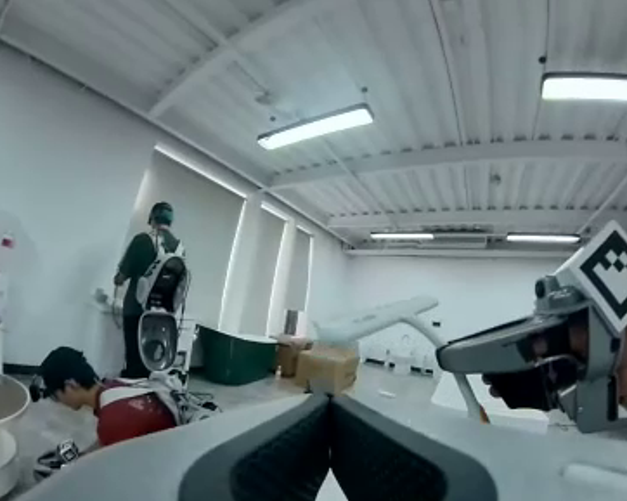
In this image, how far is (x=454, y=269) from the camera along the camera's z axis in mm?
4239

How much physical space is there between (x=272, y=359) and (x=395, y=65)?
141.72 inches

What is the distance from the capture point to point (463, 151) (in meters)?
2.394

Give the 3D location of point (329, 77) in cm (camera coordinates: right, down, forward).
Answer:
(12.3, -145.3, 197.7)

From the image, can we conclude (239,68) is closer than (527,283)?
Yes

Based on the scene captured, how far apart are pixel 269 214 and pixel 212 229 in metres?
1.131

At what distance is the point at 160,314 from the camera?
184.5cm

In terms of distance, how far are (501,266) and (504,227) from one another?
2.187ft

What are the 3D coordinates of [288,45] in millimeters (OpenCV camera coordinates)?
(-207, -1568, 1732)

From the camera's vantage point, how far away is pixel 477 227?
4.013 metres

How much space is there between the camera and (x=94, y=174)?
2.122 metres

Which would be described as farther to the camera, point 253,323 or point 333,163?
point 253,323

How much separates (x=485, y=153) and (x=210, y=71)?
8.624 feet

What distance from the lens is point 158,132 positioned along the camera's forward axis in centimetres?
267.8

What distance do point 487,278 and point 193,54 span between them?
503.6 cm

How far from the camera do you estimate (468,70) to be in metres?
1.577

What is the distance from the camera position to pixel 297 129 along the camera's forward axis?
85.78 inches

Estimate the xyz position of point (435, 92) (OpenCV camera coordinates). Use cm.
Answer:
(100.2, -133.7, 188.8)

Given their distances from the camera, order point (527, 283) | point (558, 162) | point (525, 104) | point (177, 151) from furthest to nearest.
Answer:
point (527, 283)
point (177, 151)
point (558, 162)
point (525, 104)

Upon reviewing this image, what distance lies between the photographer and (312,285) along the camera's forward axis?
4.770 metres

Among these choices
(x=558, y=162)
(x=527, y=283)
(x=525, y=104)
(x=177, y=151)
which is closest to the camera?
(x=525, y=104)

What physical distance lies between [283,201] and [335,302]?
2087 mm

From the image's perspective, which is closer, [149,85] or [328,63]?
[328,63]
